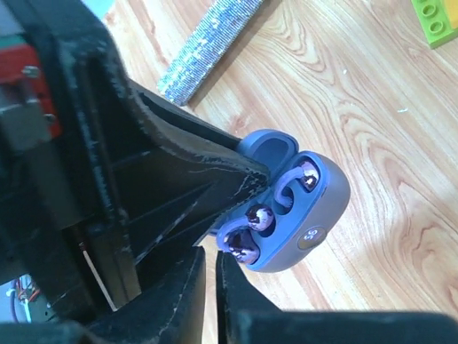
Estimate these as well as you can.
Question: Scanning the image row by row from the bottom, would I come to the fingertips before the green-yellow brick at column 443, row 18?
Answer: yes

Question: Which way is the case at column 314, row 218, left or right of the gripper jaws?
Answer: right

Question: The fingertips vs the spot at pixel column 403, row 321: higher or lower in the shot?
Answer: higher

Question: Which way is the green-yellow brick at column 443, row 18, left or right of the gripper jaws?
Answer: right

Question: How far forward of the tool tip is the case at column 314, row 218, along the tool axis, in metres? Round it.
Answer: 0.02 m

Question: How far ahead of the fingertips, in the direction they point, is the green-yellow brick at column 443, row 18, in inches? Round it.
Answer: 8 in

